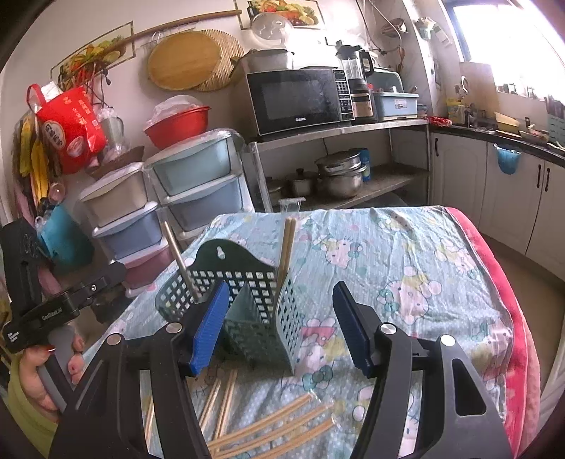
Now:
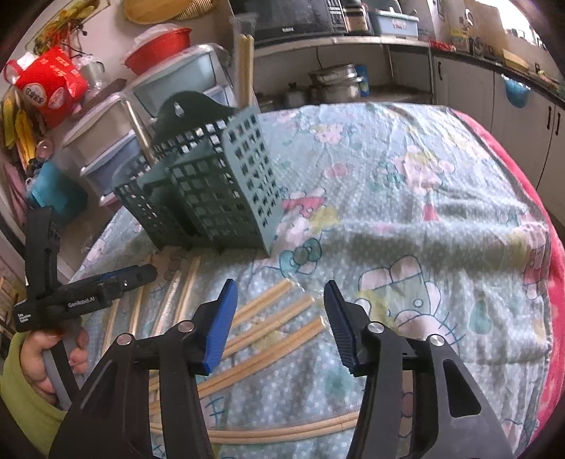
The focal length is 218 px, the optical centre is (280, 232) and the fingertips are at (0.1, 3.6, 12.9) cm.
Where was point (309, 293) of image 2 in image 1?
[324, 404]
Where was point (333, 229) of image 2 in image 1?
[341, 359]
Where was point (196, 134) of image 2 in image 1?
[235, 276]
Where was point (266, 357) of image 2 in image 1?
[295, 442]
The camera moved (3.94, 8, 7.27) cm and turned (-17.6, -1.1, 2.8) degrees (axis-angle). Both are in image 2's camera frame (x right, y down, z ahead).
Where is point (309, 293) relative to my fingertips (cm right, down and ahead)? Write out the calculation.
In image 1: (324, 404)
Lens distortion: too large to triangulate
Depth ≈ 16.6 cm
Right of the camera ≈ 2.3 cm
Down from the camera ≈ 4.9 cm
From the fingertips = (right, down, depth) − fingertips = (2.3, 4.9, 16.6) − (0.1, 3.6, 12.9) = (2.2, 1.3, 3.7) cm
Between the fingers? no
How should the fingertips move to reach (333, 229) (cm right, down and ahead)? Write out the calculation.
In image 1: (341, 359)
Lens distortion: too large to triangulate
Depth ≈ 19.0 cm
Right of the camera = (x − centre x) × depth / focal length = (333 − 280) × 19.0 / 218 = 4.6 cm
Down from the camera = (y − centre y) × depth / focal length = (229 − 232) × 19.0 / 218 = -0.3 cm
From the fingertips = (right, down, depth) − fingertips = (4.6, -0.3, 19.0) − (0.1, 3.6, 12.9) = (4.5, -3.9, 6.1) cm
Between the fingers? no
